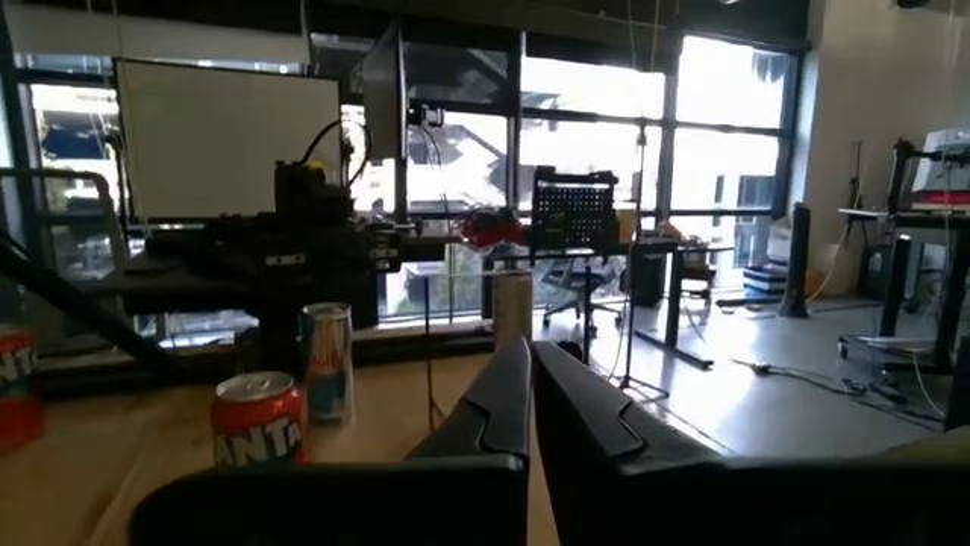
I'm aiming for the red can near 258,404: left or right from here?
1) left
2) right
1

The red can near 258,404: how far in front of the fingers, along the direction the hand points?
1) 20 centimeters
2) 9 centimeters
1

